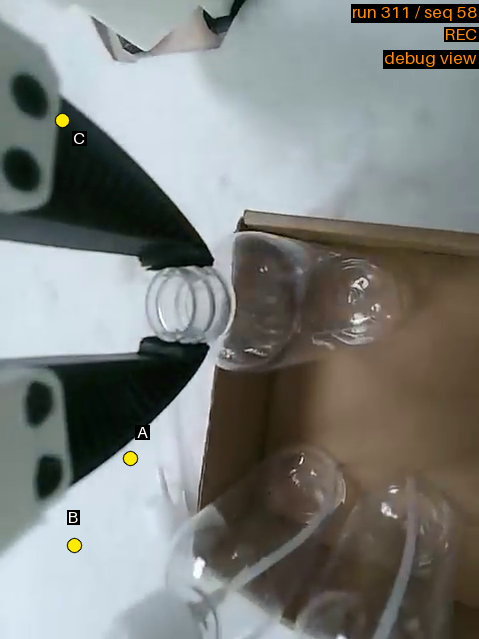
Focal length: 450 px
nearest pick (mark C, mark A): mark C
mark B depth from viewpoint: 29 cm
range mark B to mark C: 29 cm
